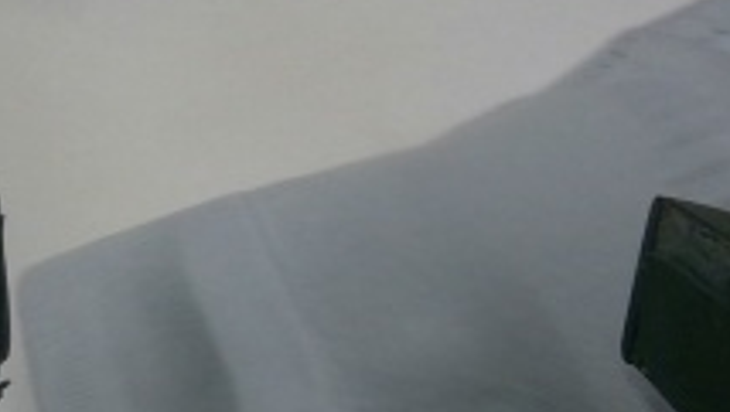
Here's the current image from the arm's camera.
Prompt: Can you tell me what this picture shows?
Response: It's a close, blurry view of a grey cloth lying on a pale surface, with dark gripper parts poking in at the left and right edges.

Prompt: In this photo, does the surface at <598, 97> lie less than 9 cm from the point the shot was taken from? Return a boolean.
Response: false

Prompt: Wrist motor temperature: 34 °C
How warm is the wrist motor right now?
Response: 34 °C

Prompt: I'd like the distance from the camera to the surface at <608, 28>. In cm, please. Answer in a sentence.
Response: The distance from the camera to the surface at <608, 28> comes out to 25.0 cm.

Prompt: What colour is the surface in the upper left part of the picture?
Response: Off-white

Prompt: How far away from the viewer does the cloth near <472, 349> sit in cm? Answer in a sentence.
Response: The distance between the lens and the cloth near <472, 349> is 15.7 cm.

